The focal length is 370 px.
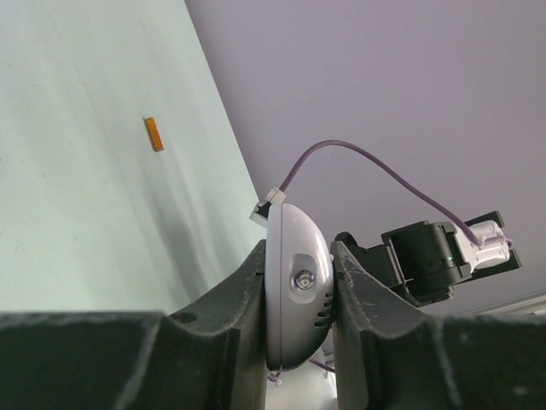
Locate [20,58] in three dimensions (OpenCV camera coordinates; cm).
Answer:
(-20.8, -12.1, 32.2)

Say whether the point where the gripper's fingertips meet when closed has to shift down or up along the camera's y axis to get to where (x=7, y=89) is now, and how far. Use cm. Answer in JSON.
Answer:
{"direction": "up", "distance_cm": 10.8}

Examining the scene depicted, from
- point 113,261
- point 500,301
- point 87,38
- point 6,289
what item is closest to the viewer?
point 6,289

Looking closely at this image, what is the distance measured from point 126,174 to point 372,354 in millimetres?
387

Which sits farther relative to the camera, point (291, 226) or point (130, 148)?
point (130, 148)

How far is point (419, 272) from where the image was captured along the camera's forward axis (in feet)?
1.20

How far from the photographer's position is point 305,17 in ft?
2.60

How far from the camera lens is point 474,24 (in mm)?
714

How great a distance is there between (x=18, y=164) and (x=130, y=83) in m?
0.23

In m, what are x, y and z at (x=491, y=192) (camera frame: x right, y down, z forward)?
(0.470, -0.027, 0.745)

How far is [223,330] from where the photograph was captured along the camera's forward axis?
6.6 cm

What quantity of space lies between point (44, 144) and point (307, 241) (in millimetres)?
291

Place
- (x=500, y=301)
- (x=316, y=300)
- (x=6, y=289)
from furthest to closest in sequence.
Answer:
(x=500, y=301) > (x=6, y=289) > (x=316, y=300)

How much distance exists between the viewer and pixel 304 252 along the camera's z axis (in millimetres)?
102

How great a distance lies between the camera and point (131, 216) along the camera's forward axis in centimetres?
38.4

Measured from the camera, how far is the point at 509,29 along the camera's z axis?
27.52 inches

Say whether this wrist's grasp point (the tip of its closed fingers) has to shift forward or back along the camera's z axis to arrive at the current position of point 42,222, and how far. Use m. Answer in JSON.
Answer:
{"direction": "forward", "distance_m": 0.137}

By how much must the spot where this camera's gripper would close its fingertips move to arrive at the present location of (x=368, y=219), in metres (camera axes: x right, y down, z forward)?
(0.201, 0.014, 0.660)

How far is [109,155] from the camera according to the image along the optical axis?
0.39 metres

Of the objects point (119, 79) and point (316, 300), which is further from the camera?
point (119, 79)

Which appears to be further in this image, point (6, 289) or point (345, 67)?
point (345, 67)

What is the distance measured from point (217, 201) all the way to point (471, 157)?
1.774 feet

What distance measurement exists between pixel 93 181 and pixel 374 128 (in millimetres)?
598

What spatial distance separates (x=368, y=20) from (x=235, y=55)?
0.980 ft

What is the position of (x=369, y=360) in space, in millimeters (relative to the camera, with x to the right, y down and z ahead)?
(16, 25, 58)

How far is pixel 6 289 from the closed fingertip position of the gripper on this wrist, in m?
0.21

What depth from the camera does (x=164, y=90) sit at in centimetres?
55.8
